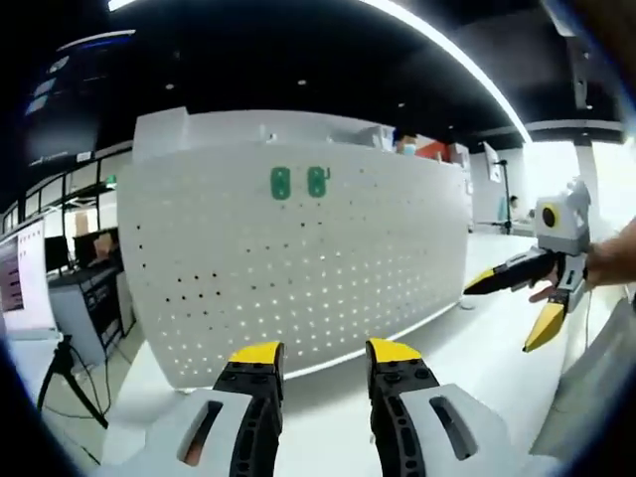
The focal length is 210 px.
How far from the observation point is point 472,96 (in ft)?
6.86

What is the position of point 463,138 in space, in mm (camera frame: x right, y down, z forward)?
(3243, -2380, 3567)

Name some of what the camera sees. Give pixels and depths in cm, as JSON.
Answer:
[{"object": "white pegboard", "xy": [298, 268], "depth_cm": 29.6}, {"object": "white table", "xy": [477, 368], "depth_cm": 24.3}]

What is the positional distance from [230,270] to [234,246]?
0.03 m

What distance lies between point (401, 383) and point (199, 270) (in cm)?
26.3

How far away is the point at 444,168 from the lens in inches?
15.88

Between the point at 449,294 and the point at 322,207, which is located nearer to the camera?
the point at 322,207

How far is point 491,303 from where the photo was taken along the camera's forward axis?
0.44 m

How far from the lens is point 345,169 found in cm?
30.7

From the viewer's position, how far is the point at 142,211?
0.660ft

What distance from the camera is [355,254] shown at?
331 mm

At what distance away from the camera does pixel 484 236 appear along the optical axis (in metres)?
1.43

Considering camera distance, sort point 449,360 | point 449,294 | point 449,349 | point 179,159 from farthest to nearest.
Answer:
point 449,294, point 449,349, point 449,360, point 179,159

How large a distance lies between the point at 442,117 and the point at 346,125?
1851 millimetres

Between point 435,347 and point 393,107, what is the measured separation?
11.272 ft

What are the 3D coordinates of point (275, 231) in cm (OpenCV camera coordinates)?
(-6.1, -1.6, 27.8)

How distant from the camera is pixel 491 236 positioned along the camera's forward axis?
1.39 metres

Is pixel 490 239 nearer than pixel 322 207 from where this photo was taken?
No
